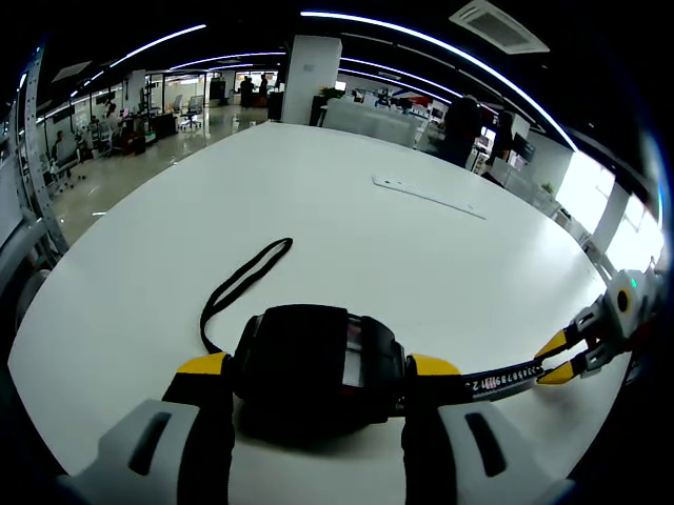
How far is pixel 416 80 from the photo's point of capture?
421.1 centimetres

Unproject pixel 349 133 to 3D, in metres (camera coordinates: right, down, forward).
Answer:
(0.098, -0.537, 0.874)

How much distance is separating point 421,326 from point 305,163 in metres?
0.398

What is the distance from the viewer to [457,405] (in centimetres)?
5.8

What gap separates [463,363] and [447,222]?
0.274 metres

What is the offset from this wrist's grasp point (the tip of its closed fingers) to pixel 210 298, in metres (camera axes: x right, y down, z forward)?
(-0.097, -0.024, 0.043)

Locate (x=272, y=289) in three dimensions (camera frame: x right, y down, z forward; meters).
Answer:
(-0.048, 0.031, 0.193)

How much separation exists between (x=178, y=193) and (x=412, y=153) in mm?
854

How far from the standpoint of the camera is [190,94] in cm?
366.2

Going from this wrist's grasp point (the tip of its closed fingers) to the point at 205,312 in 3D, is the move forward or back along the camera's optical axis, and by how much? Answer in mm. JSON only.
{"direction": "forward", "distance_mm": 36}

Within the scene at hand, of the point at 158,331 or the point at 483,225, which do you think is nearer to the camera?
the point at 158,331

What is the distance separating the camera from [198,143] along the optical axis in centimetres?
288.8

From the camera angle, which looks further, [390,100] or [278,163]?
[390,100]

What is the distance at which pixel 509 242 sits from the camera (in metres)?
0.371

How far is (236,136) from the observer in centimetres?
60.7

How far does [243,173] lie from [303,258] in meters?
0.249

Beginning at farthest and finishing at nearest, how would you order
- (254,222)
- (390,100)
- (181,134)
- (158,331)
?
(390,100) → (181,134) → (254,222) → (158,331)

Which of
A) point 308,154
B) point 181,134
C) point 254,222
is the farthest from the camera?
point 181,134

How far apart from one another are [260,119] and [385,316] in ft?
17.595

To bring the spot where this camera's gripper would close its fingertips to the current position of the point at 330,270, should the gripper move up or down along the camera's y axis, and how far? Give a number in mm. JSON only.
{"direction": "up", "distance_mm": 43}

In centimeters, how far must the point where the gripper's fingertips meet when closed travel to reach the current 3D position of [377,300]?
9.9

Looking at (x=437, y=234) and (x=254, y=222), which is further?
(x=437, y=234)

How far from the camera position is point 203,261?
0.202 metres

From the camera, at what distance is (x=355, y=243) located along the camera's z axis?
26.4 cm

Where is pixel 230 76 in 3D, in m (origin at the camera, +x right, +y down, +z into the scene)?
(-2.656, -4.924, 4.205)

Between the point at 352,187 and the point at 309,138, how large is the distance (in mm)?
396

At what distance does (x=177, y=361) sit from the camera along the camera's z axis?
124 mm
